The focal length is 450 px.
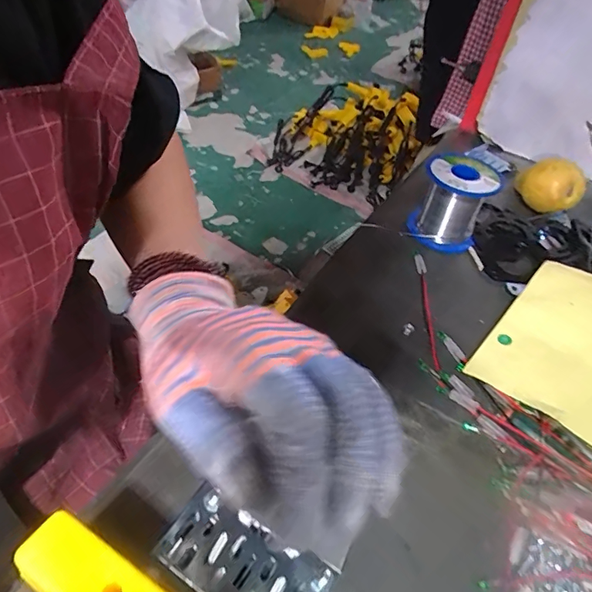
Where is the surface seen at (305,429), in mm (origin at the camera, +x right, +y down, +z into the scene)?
(3, 47, 159)

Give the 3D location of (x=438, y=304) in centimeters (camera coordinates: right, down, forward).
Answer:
(11.6, 0.7, 36.7)

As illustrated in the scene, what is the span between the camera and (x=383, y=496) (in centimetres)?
18.0

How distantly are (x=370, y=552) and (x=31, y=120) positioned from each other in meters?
0.26

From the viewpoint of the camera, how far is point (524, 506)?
0.26 m

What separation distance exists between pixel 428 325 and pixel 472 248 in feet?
0.37

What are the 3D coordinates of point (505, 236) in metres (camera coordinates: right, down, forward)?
(0.201, -0.057, 0.433)

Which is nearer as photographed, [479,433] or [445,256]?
[479,433]

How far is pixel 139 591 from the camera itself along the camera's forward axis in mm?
174

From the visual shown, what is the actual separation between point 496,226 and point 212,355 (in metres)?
0.36

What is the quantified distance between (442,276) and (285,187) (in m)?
1.57

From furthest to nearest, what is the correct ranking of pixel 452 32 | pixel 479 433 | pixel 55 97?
pixel 452 32, pixel 479 433, pixel 55 97

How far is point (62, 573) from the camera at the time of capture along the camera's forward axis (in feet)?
0.57

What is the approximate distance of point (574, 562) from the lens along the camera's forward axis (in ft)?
0.78

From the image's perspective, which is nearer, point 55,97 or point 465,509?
point 55,97

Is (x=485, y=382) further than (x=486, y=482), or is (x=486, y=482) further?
(x=485, y=382)

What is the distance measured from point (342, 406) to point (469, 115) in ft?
1.78

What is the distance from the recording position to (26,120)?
0.625 ft

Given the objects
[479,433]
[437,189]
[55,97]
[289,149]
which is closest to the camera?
[55,97]

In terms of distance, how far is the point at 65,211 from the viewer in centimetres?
21.6

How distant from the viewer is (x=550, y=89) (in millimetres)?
580

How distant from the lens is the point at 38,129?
195 mm

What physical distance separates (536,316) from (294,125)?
1.93 metres
